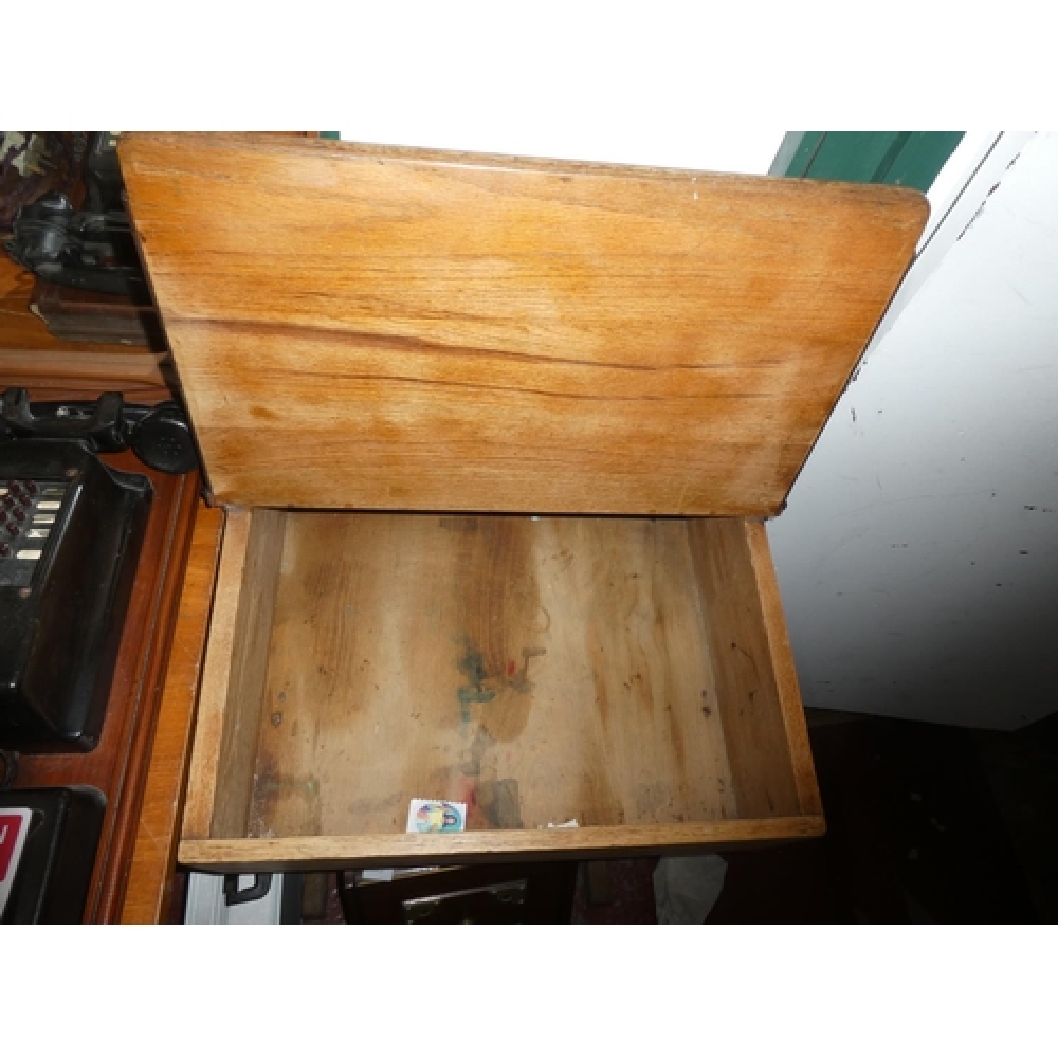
When the desk interior compartment and the spot at pixel (834,369) are compared by distance to the camera, the closer is the spot at pixel (834,369).
The depth of the open desk lid near (502,320) is 22 in.
The distance between the camera and the spot at pixel (788,409) comes out to 25 in.
From the viewpoint of this photo, the spot at pixel (891,428) is 33 in away.
The spot at pixel (189,280) is at a depth of 21 in.
